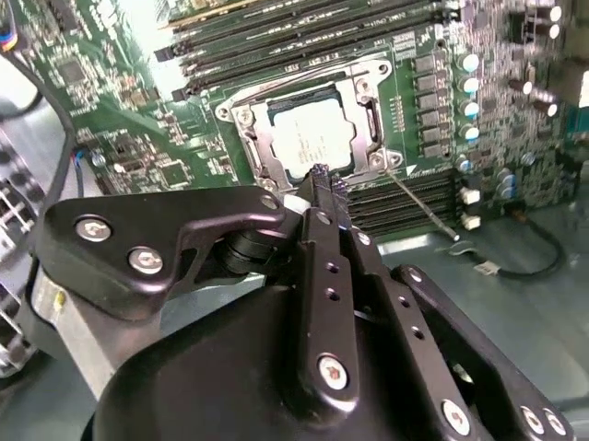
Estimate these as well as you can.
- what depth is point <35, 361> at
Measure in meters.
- 0.249m
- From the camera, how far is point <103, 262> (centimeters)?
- 6.6cm
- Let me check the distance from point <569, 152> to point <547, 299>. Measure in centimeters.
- 9.2cm
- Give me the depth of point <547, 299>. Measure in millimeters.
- 195mm
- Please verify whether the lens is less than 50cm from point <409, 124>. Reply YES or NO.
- YES
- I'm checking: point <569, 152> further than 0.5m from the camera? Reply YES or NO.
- NO
